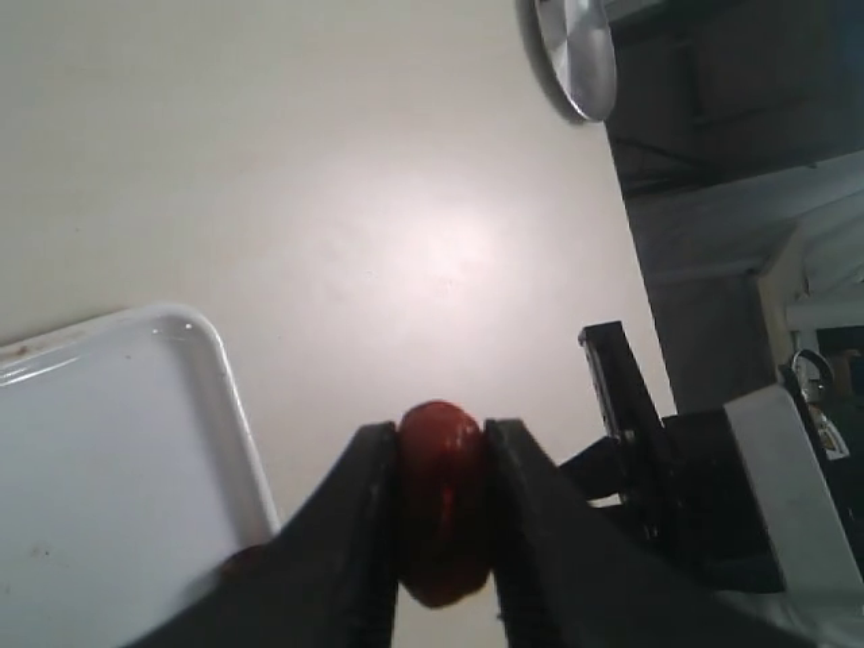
width across the held date = 0.014 m
real length of the held date = 0.032 m
depth of the held date = 0.103 m
